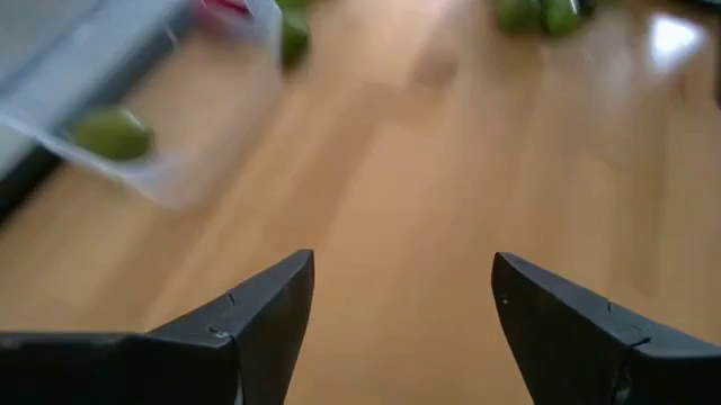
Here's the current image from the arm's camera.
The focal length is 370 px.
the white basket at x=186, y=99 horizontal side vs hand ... Left.
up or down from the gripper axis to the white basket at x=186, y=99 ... Up.
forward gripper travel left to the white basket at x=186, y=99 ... 27.8 centimetres.
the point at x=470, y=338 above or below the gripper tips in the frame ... Below.
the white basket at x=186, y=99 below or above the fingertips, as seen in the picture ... Above.
